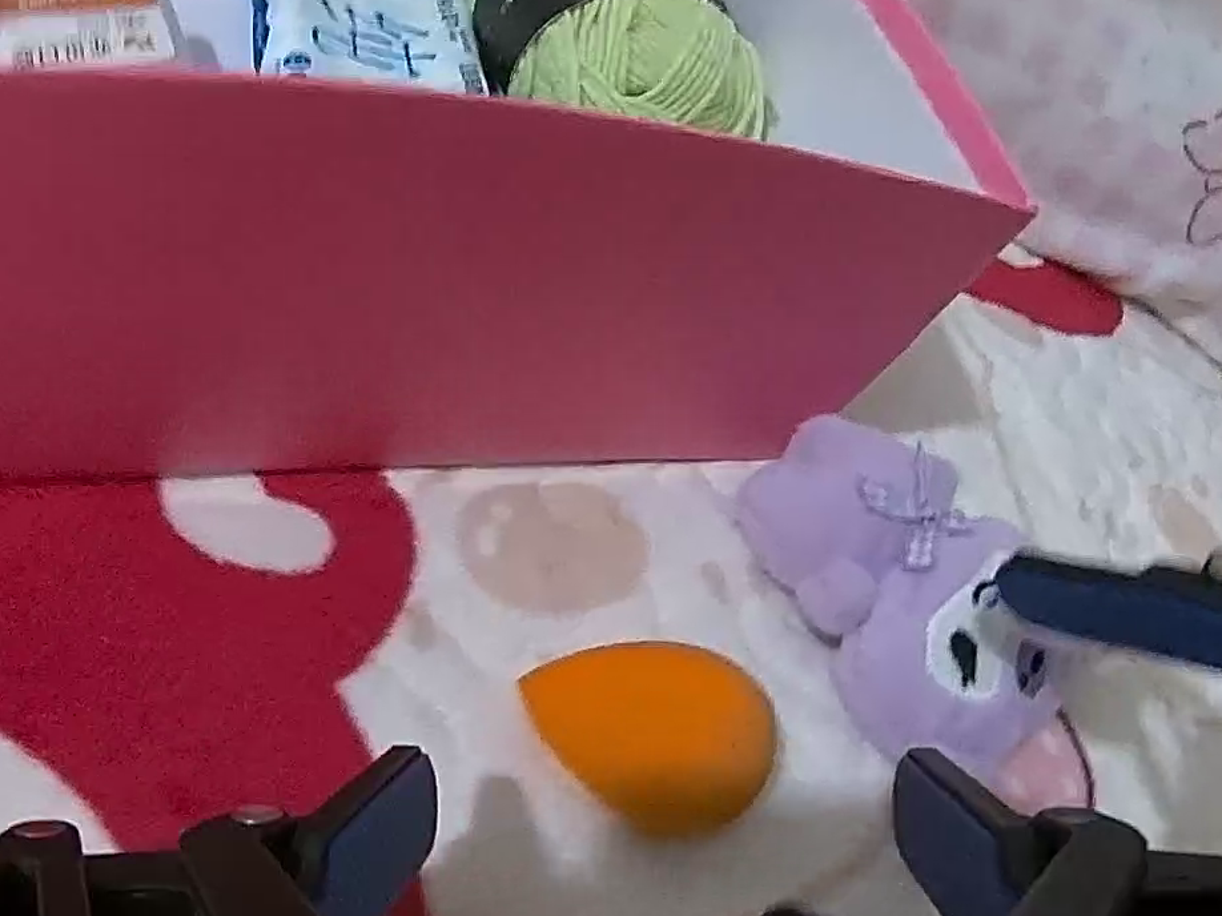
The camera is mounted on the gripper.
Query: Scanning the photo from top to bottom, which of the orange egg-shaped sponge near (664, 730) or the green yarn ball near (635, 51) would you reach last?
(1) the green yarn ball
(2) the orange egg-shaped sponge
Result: (2)
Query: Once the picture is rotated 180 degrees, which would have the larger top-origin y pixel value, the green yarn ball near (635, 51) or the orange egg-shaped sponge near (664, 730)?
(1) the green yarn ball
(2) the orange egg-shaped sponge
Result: (1)
